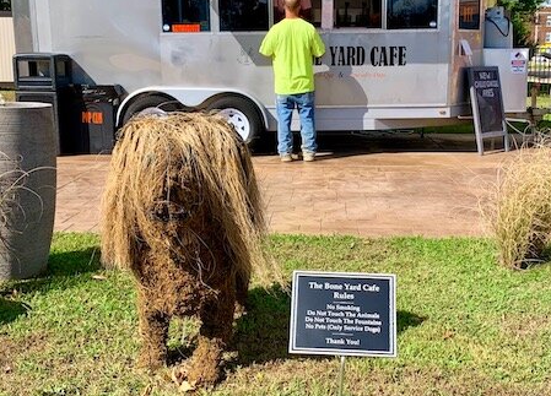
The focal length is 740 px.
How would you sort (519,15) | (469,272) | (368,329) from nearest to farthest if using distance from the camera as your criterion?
(368,329) → (469,272) → (519,15)

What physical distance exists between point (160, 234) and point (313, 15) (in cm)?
691

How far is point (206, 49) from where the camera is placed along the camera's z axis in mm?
9381

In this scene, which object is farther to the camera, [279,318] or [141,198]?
[279,318]

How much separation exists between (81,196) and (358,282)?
494 centimetres

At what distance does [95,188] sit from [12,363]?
168 inches

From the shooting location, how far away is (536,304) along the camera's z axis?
4452 millimetres

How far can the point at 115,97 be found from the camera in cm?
954

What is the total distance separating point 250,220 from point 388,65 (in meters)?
6.38

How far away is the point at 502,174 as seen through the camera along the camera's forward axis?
17.4ft

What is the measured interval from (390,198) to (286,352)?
12.4 feet

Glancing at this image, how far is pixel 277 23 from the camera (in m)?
8.96

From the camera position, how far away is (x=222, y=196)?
3.34m

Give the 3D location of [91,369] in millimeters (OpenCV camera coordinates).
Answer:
(-903, 842, 3622)

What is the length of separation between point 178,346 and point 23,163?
1.61m

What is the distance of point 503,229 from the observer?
500 centimetres

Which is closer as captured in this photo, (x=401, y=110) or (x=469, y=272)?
(x=469, y=272)

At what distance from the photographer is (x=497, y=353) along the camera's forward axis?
3.80 m

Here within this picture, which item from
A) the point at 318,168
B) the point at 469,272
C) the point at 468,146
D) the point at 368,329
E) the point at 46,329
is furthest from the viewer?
the point at 468,146

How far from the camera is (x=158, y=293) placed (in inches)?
135

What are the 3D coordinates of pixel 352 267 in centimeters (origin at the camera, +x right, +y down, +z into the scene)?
(53, 48, 506)

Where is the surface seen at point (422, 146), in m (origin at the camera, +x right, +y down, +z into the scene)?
(2.18, -0.76, 10.89)

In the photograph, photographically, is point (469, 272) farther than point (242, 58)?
No
